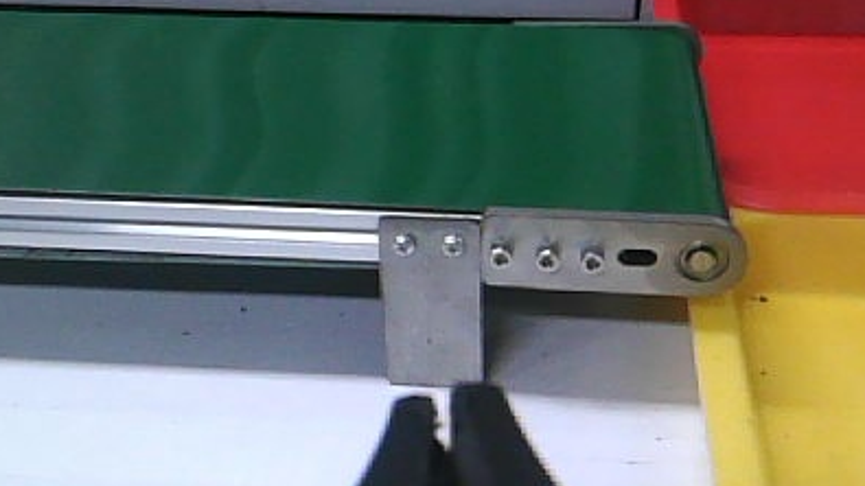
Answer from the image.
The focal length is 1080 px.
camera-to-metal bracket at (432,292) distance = 13.8 inches.
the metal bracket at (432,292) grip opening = 1.3 inches.
